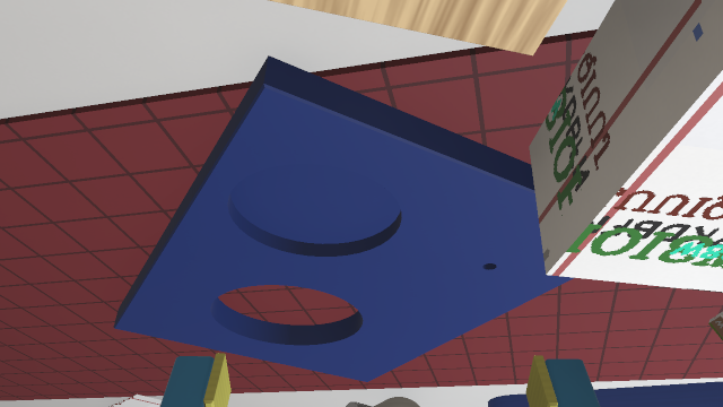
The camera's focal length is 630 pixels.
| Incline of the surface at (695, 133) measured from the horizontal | 0 degrees |
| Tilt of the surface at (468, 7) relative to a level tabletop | 0 degrees |
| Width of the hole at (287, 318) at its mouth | 5.4 cm |
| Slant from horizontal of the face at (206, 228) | 0 degrees |
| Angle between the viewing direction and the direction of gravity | 57 degrees |
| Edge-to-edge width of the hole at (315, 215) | 4.6 cm |
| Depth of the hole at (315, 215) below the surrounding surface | 0.4 cm |
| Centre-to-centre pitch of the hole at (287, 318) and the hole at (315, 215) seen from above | 7.2 cm |
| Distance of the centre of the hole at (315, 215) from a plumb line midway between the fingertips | 1.8 cm |
